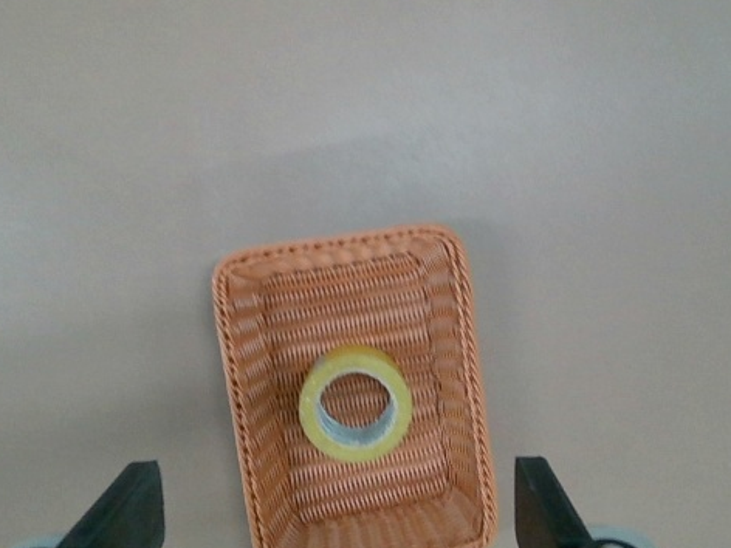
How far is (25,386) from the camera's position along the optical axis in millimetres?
632

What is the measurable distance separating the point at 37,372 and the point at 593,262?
594 mm

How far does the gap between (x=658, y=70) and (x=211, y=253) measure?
502 millimetres

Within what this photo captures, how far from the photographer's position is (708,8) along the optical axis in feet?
1.967

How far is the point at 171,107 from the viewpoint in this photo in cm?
60.1

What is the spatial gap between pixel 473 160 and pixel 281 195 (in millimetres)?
201

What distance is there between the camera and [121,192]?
0.611 meters

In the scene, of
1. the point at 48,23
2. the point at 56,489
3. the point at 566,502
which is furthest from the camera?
the point at 56,489

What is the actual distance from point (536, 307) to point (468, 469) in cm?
18.2

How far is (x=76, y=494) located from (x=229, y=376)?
23.0cm

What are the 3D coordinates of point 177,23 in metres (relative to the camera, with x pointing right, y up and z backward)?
(-0.188, 0.250, -0.591)

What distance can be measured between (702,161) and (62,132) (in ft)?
2.173

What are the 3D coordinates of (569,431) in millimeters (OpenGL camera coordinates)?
(222, -170, -651)

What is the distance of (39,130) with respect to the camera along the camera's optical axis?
23.67 inches

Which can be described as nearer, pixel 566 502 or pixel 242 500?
pixel 566 502

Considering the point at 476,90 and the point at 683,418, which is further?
the point at 683,418

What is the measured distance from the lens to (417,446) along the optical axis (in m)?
0.648

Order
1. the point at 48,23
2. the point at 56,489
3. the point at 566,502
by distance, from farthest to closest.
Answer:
1. the point at 56,489
2. the point at 48,23
3. the point at 566,502

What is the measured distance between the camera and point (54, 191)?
1.997 ft

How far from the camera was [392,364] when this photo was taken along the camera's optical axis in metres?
0.611

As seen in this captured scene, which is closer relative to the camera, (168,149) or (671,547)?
(168,149)

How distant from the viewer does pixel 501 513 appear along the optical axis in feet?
2.170

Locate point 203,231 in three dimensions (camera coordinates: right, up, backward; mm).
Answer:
(-166, 44, -618)
